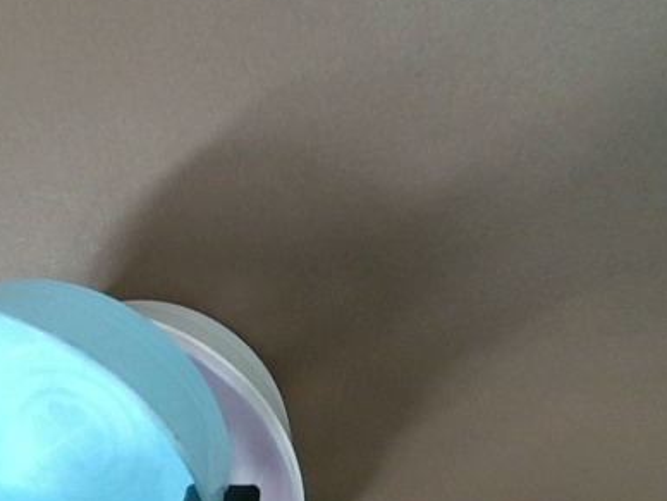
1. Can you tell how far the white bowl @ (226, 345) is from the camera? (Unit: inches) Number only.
8.7
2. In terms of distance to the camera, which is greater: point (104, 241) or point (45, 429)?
point (104, 241)
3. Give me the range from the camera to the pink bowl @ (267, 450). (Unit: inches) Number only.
8.2
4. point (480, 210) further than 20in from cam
No.
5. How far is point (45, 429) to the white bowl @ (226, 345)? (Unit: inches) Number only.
2.5
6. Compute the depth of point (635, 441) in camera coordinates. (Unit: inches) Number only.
9.3
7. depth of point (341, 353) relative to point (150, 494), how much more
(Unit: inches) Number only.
1.8
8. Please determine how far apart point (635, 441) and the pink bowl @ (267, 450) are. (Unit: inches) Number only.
5.0
